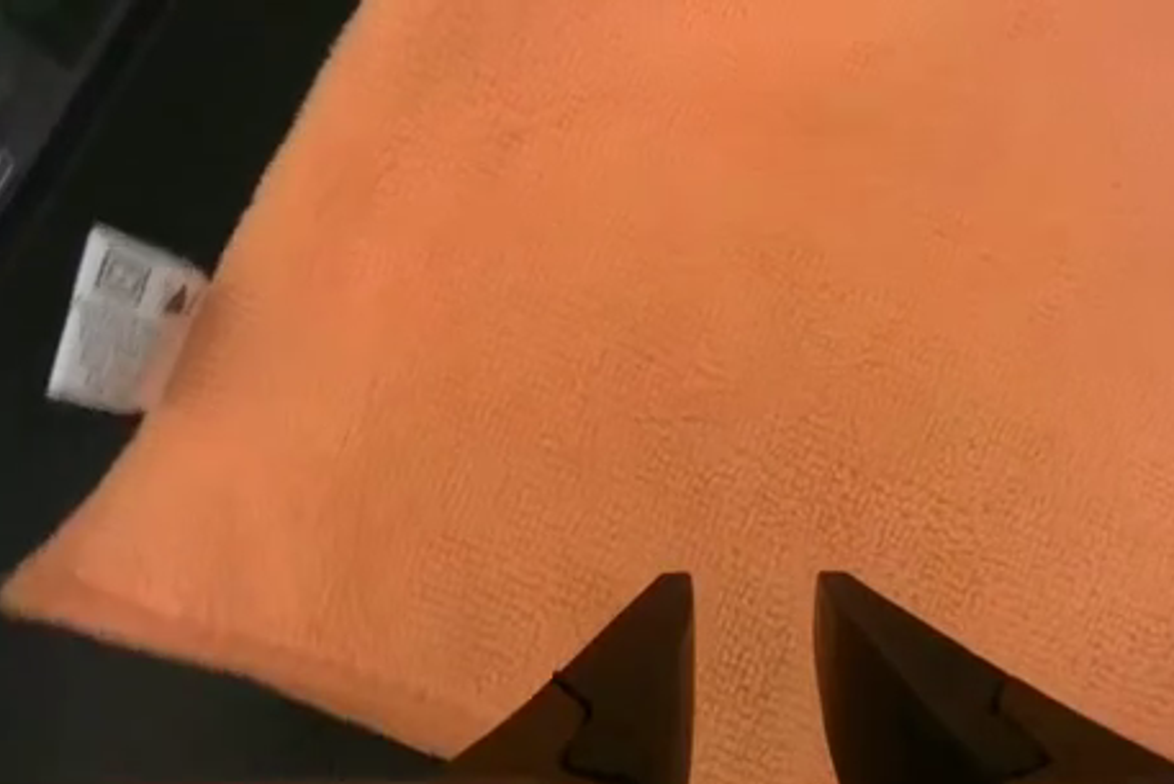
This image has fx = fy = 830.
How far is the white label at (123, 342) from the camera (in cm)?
13.0
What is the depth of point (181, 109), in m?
0.137
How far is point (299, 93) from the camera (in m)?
0.139
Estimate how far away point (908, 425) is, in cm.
14.4
